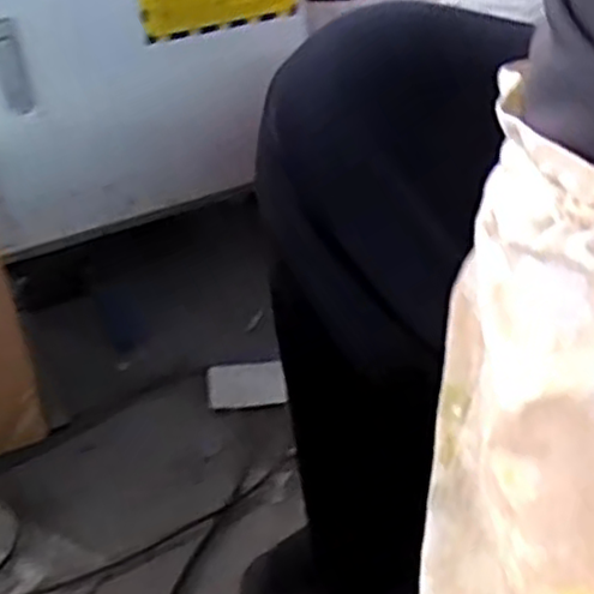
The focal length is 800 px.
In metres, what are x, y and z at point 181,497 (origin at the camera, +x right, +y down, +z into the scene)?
(-0.110, 0.195, 0.764)

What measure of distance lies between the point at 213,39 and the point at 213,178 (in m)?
0.18

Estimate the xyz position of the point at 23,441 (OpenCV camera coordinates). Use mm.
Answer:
(-280, 150, 827)

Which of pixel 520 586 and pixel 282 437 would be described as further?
pixel 282 437

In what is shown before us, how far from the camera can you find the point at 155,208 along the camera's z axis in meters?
1.02

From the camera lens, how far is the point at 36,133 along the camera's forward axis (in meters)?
0.87

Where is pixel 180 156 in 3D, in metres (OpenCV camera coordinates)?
(-0.138, -0.166, 0.986)

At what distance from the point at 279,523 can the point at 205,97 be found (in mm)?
490

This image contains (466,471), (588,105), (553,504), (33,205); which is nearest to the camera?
(588,105)

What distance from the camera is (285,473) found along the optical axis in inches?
30.86

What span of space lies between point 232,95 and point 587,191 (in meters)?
0.78

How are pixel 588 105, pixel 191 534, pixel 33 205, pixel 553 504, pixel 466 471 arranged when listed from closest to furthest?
pixel 588 105, pixel 553 504, pixel 466 471, pixel 191 534, pixel 33 205

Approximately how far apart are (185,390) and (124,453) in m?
0.10

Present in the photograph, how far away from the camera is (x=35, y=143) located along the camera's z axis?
0.88m

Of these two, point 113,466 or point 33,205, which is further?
point 33,205

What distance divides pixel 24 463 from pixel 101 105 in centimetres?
39.1

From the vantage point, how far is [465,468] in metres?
0.33

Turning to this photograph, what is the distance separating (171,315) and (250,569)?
1.269 ft

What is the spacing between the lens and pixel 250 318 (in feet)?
3.18

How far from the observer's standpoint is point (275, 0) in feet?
2.94

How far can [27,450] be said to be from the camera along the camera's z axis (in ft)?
2.72

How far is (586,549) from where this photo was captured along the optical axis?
246mm

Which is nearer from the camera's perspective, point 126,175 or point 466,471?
point 466,471
